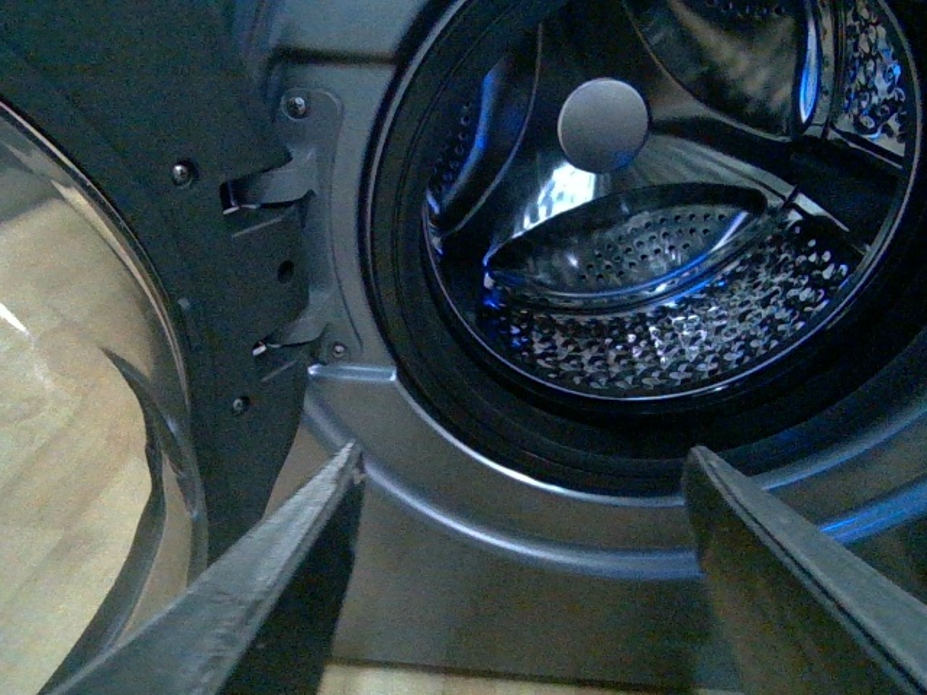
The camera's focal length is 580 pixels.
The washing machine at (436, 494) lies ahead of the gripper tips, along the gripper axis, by 235 millimeters.
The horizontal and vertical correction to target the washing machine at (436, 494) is 29 millimeters left and 231 millimeters down.
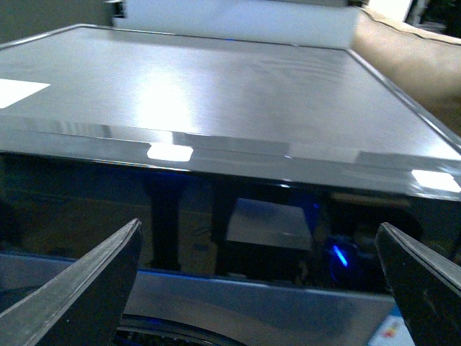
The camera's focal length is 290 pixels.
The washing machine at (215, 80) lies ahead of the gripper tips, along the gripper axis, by 308 millimeters.
